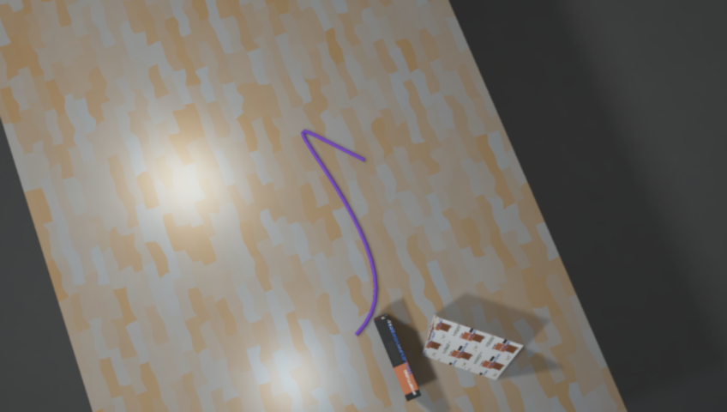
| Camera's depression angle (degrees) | 82° |
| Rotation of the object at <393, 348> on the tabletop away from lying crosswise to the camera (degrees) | 67° |
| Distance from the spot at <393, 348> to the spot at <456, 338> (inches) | 4.0 inches |
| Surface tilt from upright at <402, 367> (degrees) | 90° |
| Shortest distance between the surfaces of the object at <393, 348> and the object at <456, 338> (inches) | 1.0 inches |
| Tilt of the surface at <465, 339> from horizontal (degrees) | 57° |
